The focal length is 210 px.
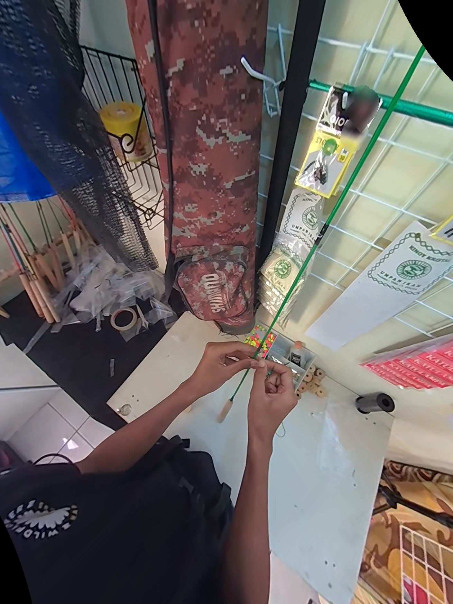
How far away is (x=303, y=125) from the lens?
0.854 feet

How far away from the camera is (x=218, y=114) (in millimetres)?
226

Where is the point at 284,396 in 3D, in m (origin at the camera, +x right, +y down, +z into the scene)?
(0.092, 0.149, 0.327)

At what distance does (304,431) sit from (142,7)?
0.890m

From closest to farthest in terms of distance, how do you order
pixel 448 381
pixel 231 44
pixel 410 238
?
1. pixel 231 44
2. pixel 410 238
3. pixel 448 381

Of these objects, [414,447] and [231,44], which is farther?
[414,447]

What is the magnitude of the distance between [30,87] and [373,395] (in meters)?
1.135

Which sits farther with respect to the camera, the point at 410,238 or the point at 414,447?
the point at 414,447

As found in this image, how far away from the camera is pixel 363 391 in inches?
26.36

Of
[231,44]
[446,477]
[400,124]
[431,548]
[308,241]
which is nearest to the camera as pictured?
[231,44]

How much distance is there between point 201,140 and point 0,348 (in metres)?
1.123

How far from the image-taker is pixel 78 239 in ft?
2.836

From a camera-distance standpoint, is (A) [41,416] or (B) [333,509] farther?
(A) [41,416]

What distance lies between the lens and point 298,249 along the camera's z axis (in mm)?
392

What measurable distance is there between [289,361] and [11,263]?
40.67 inches

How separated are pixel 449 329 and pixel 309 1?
1.491 feet

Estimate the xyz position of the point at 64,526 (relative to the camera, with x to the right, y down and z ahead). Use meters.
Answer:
(-0.175, 0.242, 0.224)

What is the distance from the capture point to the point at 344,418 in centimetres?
67.7

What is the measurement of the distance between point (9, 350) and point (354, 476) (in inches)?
52.59

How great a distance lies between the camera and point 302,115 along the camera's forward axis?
0.250 meters

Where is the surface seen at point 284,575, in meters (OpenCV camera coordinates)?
(0.271, 1.276, 0.972)

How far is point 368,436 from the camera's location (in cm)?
66.0

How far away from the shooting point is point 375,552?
834 millimetres
